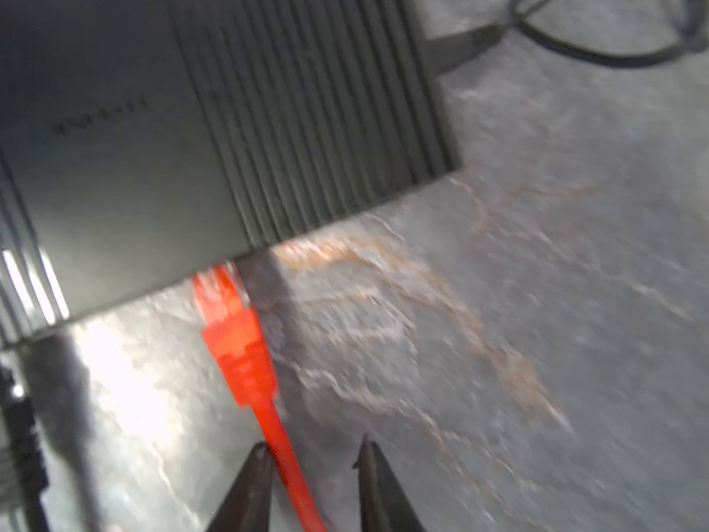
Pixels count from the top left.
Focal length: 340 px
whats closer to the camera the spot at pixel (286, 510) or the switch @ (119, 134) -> switch @ (119, 134)
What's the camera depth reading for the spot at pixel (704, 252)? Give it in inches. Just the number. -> 5.2
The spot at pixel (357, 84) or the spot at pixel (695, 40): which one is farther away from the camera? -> spot at pixel (695, 40)
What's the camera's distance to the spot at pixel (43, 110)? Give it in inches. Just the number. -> 2.4
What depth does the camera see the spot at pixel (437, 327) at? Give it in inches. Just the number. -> 4.3
